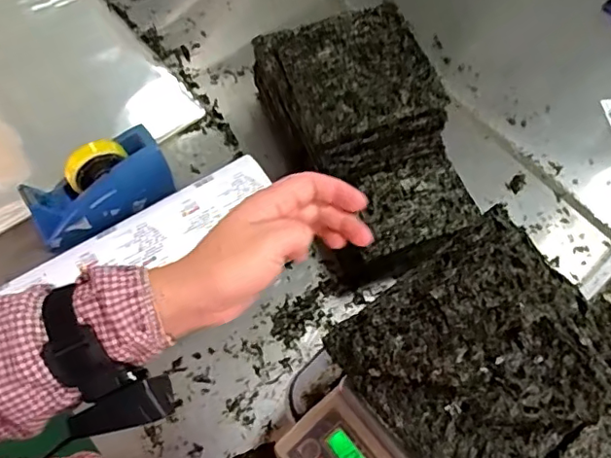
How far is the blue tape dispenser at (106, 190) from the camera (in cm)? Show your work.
Opposite edges: (33, 223), (163, 156)
Physical span ≈ 21.2 cm
Span in pixels = √((163 − 33)² + (223 − 156)²) = 146 px
Focal length ≈ 550 px
Distance from the camera = focal length × physical span / span in pixels = 550 × 21.2 / 146 = 79.9 cm
